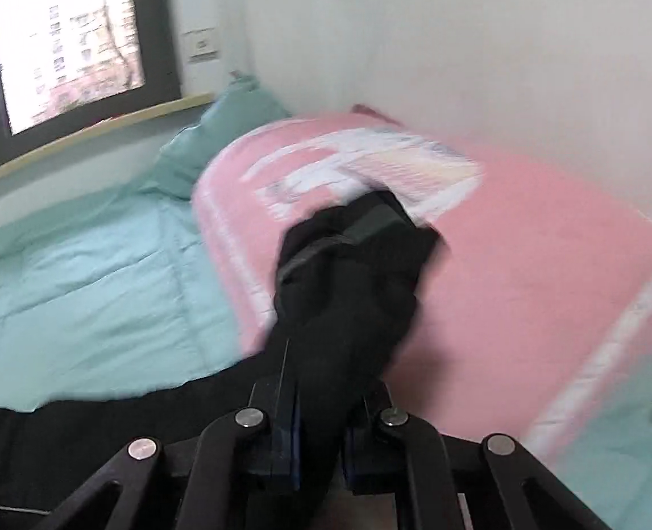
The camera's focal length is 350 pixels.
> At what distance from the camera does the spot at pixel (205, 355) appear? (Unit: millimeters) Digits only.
340
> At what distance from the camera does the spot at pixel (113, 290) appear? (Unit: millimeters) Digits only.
447
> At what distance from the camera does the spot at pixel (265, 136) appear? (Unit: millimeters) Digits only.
539
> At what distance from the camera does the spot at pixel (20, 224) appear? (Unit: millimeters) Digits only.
592
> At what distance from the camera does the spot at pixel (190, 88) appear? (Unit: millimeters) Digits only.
718
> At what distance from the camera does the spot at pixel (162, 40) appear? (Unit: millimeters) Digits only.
697
